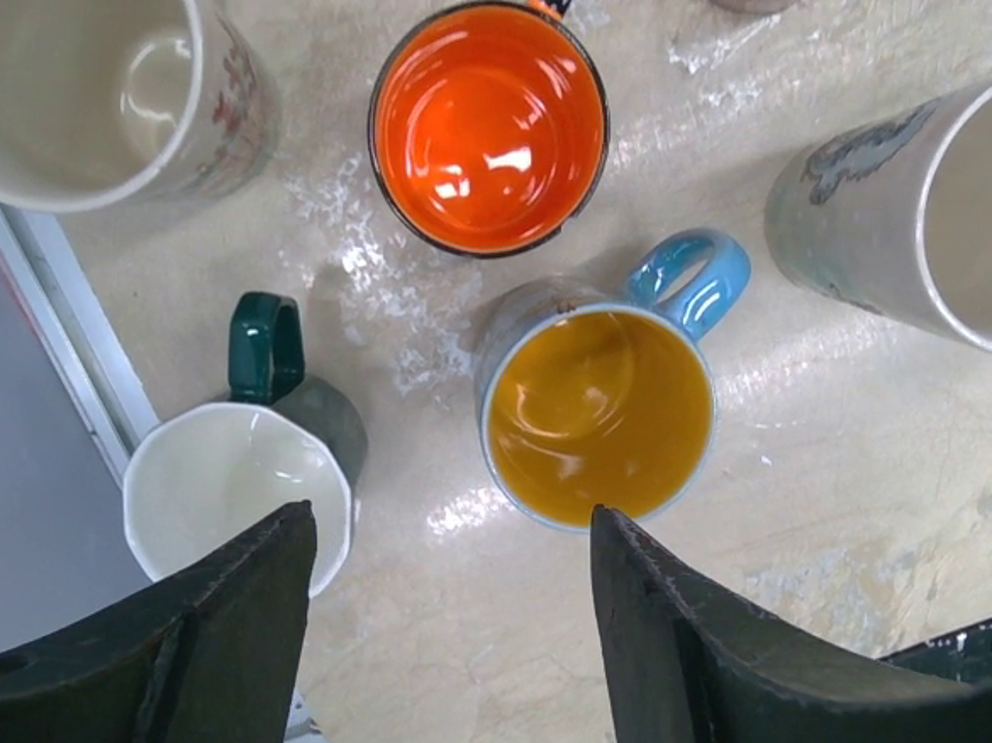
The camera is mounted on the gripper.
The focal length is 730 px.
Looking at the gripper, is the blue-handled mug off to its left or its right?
right
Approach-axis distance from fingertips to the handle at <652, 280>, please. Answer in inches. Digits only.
7.3
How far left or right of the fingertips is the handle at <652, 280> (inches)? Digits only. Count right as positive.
3.3
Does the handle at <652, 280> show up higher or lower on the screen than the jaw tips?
higher
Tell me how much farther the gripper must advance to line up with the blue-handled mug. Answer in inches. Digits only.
6.4
